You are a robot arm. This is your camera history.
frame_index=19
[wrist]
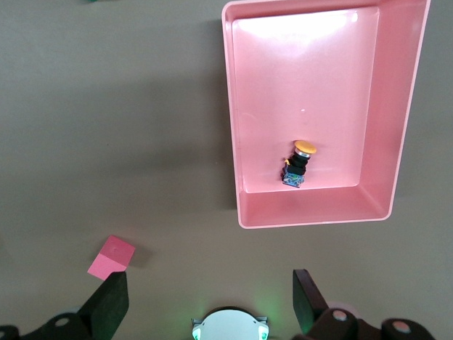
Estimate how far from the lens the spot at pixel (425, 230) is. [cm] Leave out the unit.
57.0
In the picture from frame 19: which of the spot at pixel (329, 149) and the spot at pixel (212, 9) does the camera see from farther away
spot at pixel (329, 149)
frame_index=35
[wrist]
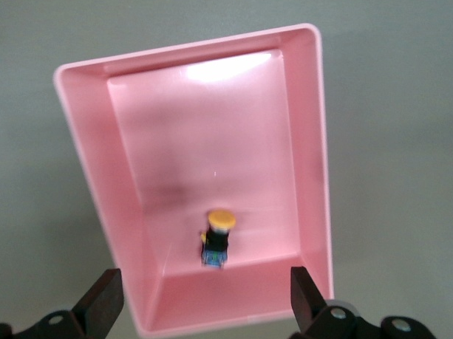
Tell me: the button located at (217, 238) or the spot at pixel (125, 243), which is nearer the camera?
spot at pixel (125, 243)
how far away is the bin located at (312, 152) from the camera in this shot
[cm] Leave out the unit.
32.3
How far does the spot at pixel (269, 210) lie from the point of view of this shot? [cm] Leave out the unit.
41.8
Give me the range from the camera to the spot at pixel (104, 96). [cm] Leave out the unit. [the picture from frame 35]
33.9
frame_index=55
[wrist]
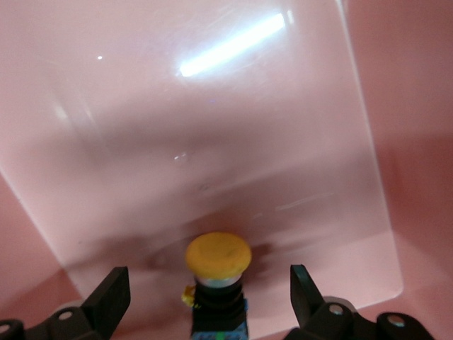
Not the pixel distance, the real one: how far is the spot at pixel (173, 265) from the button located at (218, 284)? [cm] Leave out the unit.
4.0
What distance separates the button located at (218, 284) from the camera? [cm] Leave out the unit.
16.5
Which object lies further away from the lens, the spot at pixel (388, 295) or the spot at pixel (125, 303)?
spot at pixel (388, 295)
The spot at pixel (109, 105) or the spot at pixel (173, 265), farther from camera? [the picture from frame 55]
spot at pixel (173, 265)
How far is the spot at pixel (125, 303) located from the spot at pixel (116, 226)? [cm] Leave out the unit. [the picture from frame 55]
5.2
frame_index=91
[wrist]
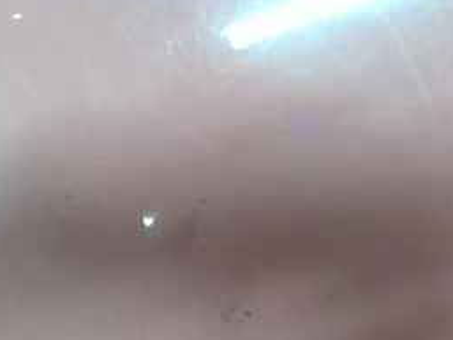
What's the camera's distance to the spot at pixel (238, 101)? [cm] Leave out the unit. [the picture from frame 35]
36.5
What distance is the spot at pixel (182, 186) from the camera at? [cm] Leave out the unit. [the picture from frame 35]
39.9
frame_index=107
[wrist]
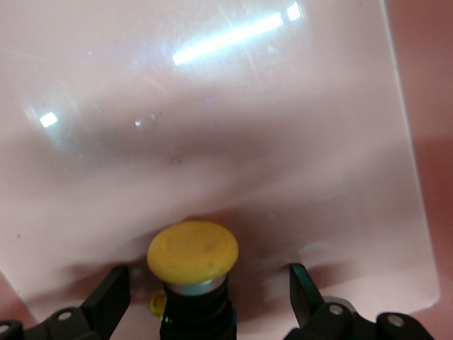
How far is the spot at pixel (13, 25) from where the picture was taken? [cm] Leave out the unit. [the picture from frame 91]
13.4
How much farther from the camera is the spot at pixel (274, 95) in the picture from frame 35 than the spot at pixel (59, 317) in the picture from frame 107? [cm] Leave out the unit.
26.4
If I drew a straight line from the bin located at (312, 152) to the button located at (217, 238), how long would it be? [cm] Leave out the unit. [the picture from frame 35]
17.7
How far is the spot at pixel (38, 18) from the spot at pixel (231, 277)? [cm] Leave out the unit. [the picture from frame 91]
5.8
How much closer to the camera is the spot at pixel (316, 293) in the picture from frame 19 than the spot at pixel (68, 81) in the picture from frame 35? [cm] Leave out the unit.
14.6
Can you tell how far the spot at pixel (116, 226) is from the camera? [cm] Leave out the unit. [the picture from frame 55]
17.9
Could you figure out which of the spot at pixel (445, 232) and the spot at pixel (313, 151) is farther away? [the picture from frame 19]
spot at pixel (445, 232)
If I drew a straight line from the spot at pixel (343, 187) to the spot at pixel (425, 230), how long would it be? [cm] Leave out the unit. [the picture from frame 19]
21.3
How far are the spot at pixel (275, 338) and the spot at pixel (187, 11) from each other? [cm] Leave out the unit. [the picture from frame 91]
6.3
